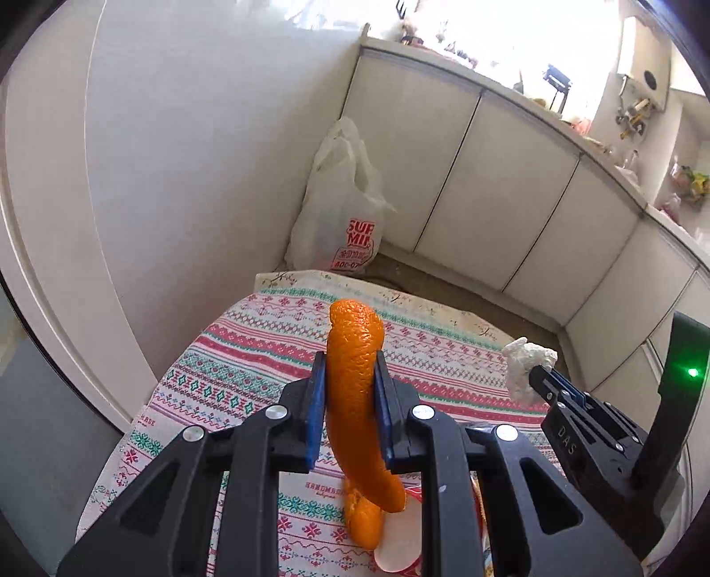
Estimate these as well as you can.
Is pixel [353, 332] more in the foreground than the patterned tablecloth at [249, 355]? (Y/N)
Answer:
Y
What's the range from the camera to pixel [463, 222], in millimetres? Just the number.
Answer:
858
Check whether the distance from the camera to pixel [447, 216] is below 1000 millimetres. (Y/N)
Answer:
Y
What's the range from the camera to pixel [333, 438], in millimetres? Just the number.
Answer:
98
